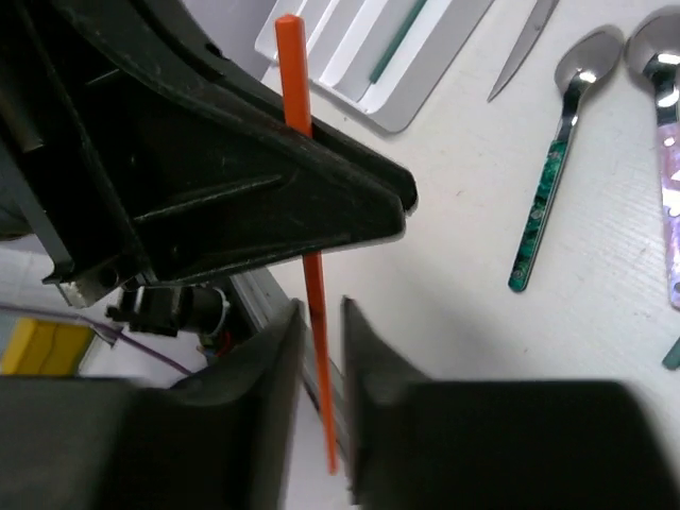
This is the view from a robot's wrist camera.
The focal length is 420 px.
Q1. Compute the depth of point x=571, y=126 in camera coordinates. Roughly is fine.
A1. about 300 mm

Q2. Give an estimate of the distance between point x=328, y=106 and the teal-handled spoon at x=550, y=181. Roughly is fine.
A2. about 313 mm

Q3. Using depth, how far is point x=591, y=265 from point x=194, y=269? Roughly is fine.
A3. about 257 mm

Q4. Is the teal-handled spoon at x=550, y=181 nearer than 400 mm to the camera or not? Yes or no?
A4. yes

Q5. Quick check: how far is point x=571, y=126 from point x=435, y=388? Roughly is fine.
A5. about 329 mm

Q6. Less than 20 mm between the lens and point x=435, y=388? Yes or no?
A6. no

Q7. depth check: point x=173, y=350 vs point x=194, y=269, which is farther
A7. point x=173, y=350

